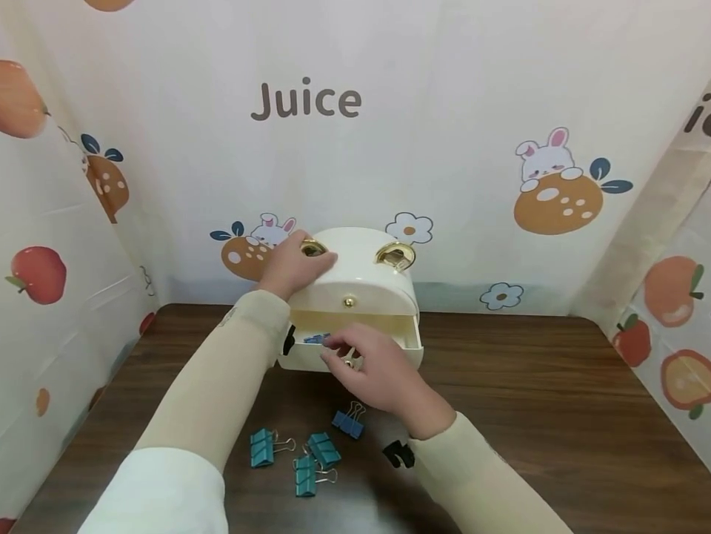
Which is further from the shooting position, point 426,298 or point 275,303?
point 426,298

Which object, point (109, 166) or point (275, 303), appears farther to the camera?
point (109, 166)

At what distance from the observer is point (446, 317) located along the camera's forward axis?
2.625 ft

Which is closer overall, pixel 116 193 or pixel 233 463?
pixel 233 463

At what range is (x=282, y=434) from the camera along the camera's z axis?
563 millimetres

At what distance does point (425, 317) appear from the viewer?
0.80m

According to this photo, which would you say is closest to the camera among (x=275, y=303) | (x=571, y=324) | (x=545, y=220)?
(x=275, y=303)

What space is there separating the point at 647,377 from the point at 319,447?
614 millimetres

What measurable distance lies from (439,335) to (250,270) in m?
0.43

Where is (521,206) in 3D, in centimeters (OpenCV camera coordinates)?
(29.4, -11.9, 63.7)

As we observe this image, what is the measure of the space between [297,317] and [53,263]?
1.305 ft

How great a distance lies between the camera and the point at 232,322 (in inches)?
15.50

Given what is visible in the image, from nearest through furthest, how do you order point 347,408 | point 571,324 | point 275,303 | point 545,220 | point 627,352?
1. point 275,303
2. point 347,408
3. point 545,220
4. point 627,352
5. point 571,324

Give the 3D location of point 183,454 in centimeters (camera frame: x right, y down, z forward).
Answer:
(-14.0, 17.0, 27.1)

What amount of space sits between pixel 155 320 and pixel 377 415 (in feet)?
1.85

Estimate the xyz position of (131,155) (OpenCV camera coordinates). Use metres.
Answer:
(-0.397, -0.217, 0.581)

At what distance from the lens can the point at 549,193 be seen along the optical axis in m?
0.61

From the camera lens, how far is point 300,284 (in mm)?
486

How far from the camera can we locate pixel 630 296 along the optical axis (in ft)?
2.29

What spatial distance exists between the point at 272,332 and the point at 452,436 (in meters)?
0.23

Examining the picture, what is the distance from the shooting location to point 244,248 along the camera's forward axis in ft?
2.19

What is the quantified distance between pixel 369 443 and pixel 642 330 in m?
0.55

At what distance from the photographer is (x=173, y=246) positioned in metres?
0.67
